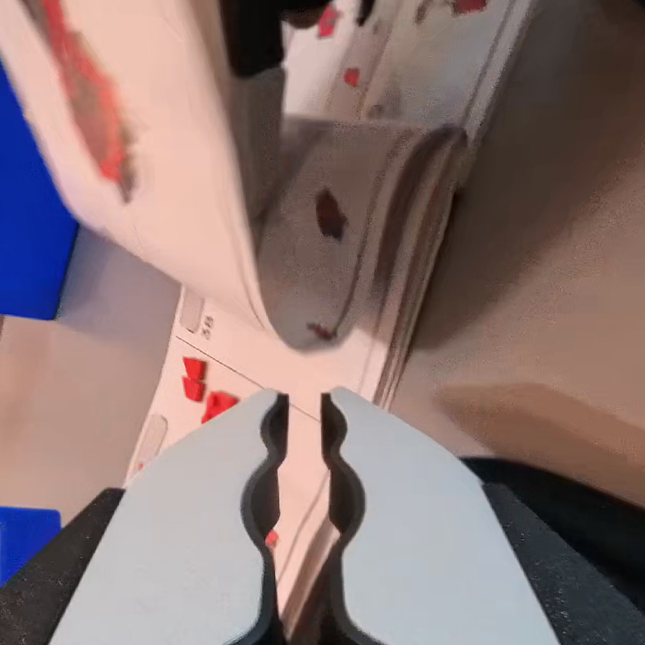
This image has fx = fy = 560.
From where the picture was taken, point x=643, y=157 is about 0.133 m away.
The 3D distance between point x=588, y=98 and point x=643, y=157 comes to 0.022 m.
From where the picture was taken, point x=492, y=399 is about 0.140 m away.
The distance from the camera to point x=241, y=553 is 0.076 m.
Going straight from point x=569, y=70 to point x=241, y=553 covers 0.138 m.
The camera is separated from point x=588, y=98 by 0.146 m.
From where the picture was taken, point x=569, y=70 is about 0.152 m away.
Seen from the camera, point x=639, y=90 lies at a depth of 0.138 m.
